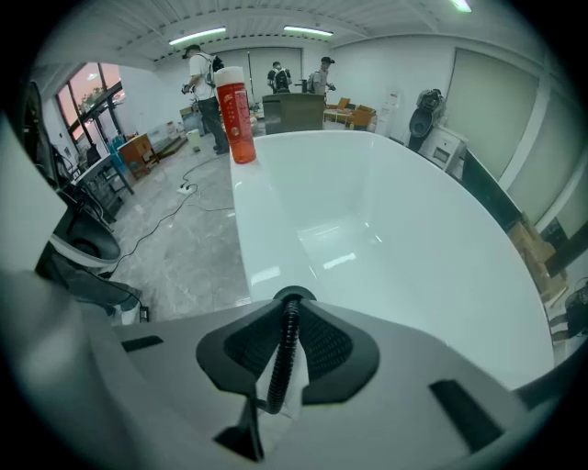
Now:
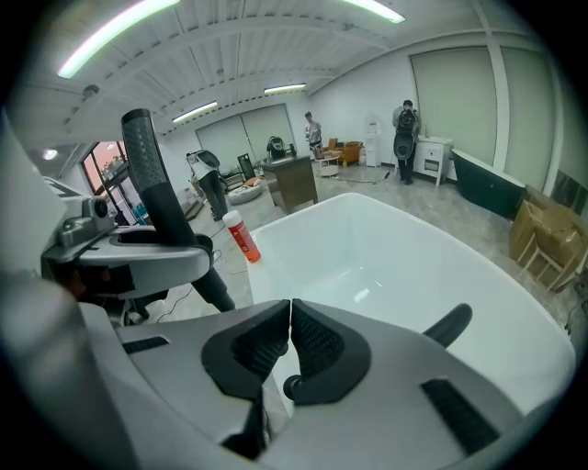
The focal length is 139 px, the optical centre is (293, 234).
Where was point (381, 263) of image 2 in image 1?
[392, 220]
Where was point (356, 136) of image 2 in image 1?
[371, 102]
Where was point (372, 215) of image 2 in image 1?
[395, 161]
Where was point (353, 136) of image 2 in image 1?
[368, 102]
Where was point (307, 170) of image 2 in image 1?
[318, 109]
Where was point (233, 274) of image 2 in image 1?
[209, 212]
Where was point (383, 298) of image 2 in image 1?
[385, 260]
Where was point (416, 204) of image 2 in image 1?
hidden
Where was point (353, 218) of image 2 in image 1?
[369, 162]
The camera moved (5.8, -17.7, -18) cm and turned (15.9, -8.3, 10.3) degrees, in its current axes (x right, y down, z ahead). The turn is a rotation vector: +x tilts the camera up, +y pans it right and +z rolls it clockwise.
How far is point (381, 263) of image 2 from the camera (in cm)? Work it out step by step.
In image 1: (392, 220)
Lens distortion: too large to triangulate
Depth by eye ≈ 72.3 cm
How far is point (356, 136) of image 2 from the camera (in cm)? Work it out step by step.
In image 1: (371, 102)
Lens distortion: too large to triangulate
Depth by eye ≈ 330.4 cm
